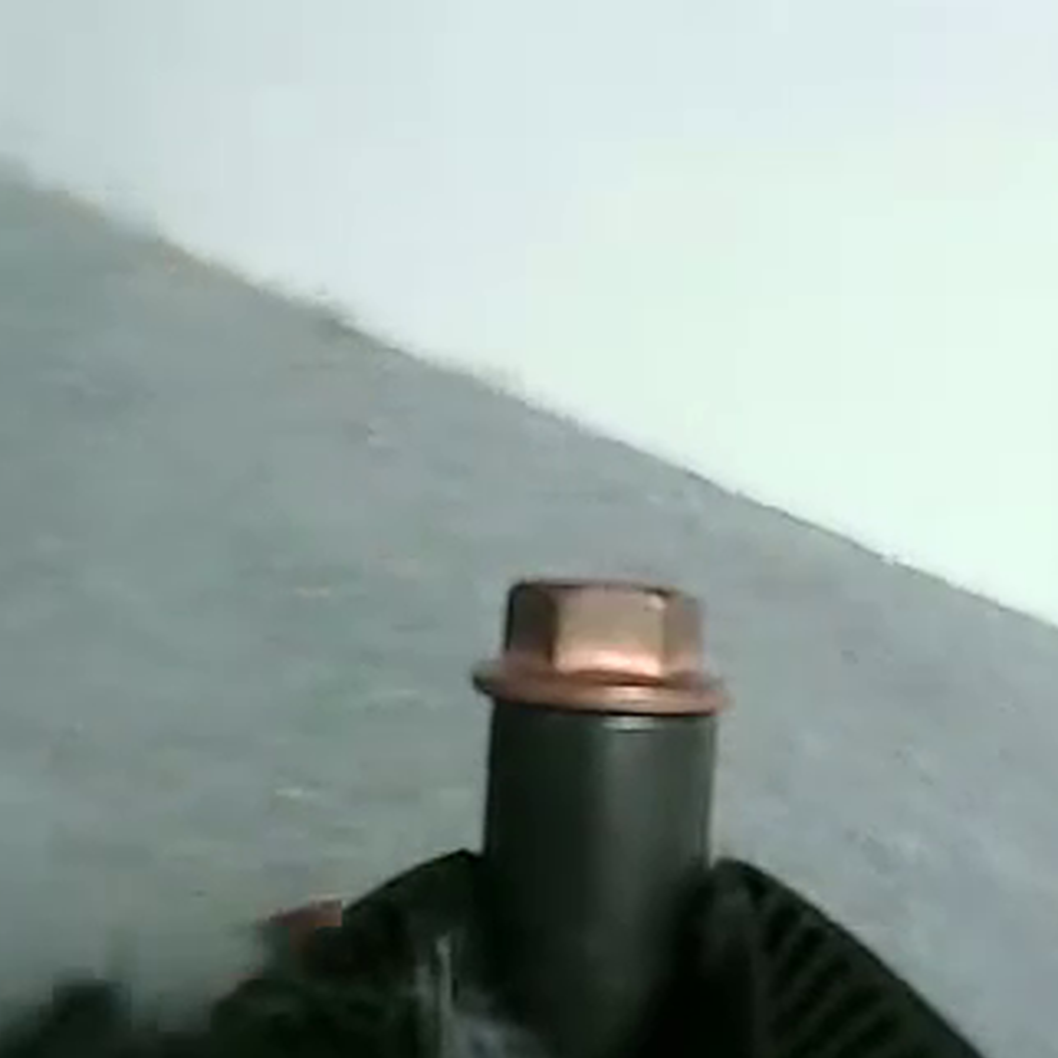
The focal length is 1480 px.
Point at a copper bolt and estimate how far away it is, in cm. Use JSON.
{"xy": [606, 645], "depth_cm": 11.9}
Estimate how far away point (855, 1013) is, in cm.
10.7
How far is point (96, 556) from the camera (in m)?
0.349
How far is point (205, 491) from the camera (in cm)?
38.8
